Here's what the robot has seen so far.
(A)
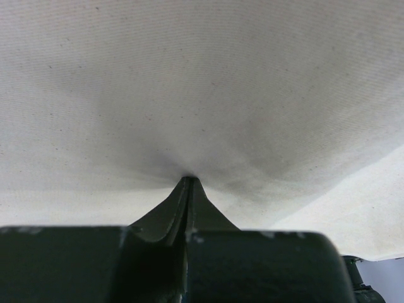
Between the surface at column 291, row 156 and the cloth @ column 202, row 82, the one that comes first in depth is the cloth @ column 202, row 82.
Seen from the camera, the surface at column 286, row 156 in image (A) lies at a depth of 135 mm.
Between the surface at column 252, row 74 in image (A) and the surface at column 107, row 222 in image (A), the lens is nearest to the surface at column 252, row 74 in image (A).
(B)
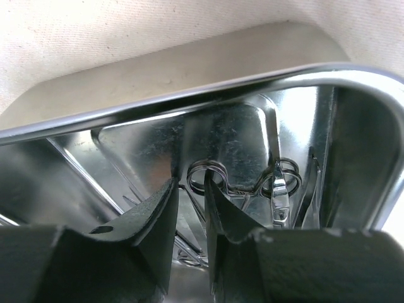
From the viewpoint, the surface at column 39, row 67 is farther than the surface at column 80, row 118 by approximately 28 mm.
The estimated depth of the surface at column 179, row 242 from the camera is 220 mm.
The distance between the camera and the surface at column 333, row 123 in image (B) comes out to 108 mm.
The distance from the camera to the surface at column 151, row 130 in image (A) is 110 mm.
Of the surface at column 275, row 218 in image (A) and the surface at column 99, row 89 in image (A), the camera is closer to the surface at column 99, row 89 in image (A).
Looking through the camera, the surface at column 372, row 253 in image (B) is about 31 mm away.
